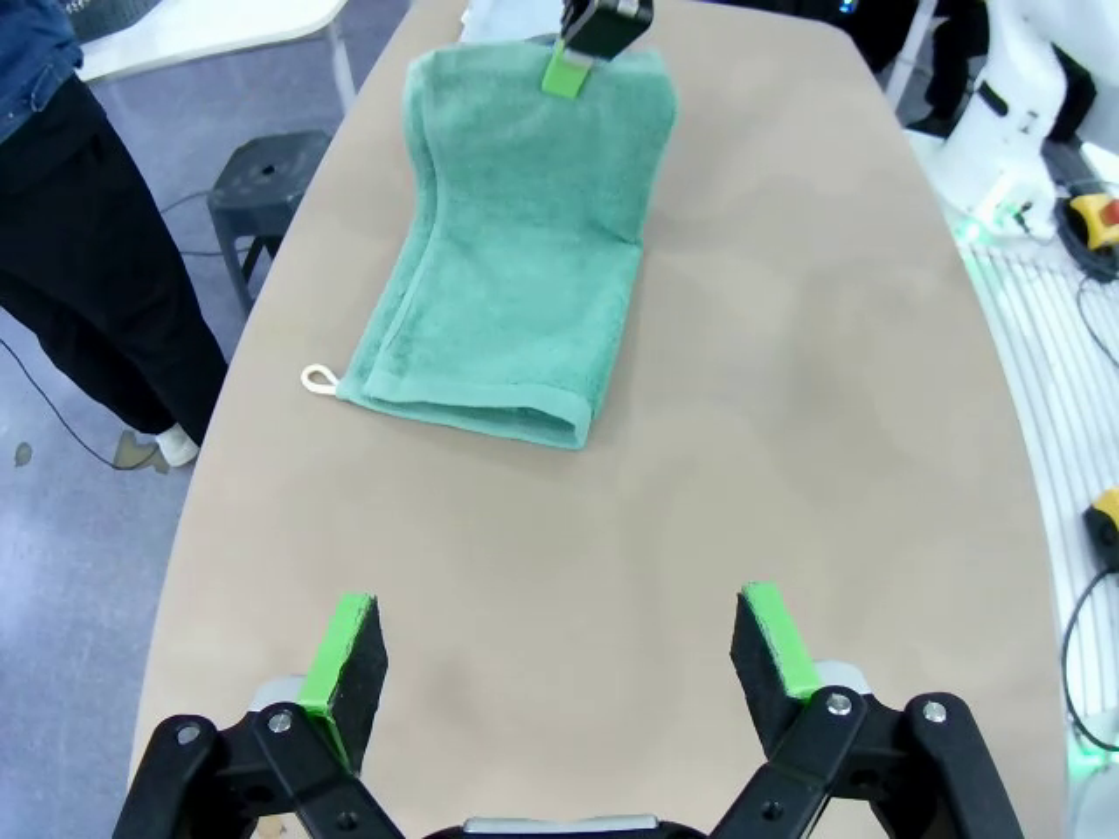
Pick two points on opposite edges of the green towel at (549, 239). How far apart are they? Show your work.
Physical span ≈ 17.0 cm
Opposite edges: (417, 210), (638, 260)
Span in pixels = √((638 - 417)² + (260 - 210)²) = 227 px
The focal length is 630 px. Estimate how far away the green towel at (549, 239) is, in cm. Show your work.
Depth = focal length × physical span / span in pixels = 630 × 17.0 / 227 = 47.2 cm
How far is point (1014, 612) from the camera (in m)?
0.335
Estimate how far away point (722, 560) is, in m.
0.358
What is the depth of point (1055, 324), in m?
0.637
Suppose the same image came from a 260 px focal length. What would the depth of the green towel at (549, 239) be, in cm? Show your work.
Depth = focal length × physical span / span in pixels = 260 × 17.0 / 227 = 19.5 cm
